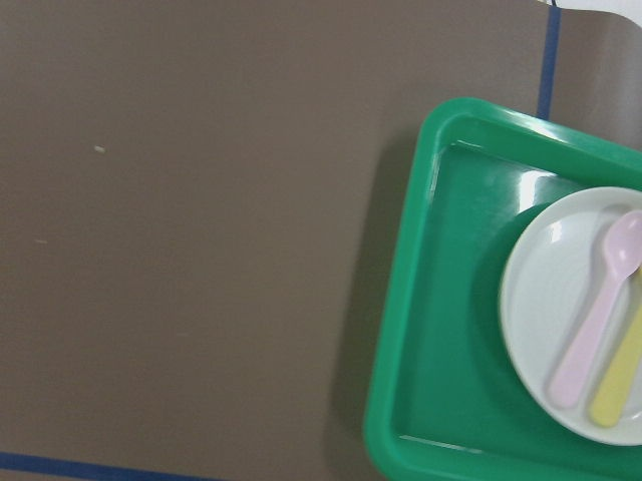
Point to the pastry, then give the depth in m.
no pastry in view
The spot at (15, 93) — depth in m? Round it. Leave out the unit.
0.29
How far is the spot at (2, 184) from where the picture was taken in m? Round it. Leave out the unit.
0.29
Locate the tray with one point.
(441, 331)
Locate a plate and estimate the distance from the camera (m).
(542, 300), 0.34 meters
